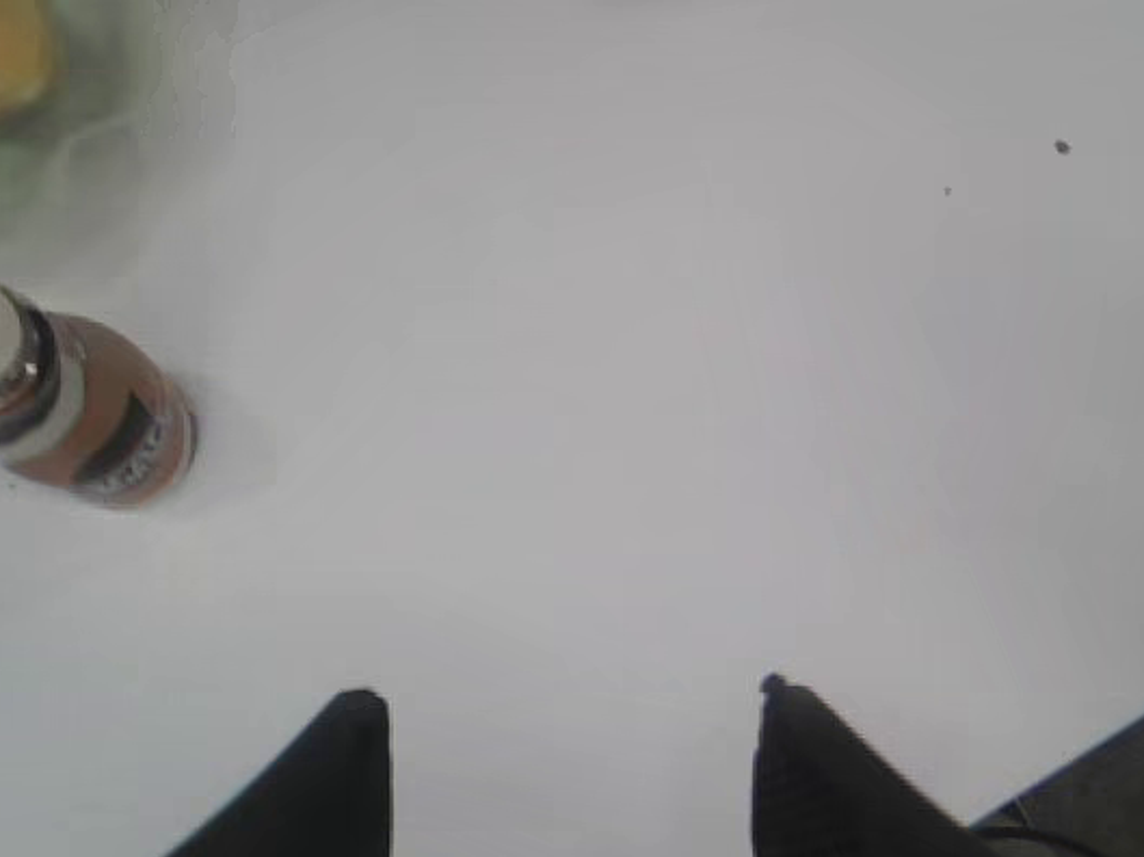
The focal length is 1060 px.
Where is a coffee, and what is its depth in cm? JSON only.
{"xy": [46, 390], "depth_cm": 30.2}
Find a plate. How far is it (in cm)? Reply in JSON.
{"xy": [100, 152], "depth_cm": 44.0}
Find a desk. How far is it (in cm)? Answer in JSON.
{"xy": [684, 390], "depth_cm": 45.2}
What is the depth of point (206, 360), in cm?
43.3
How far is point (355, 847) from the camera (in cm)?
10.1
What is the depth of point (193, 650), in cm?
41.7
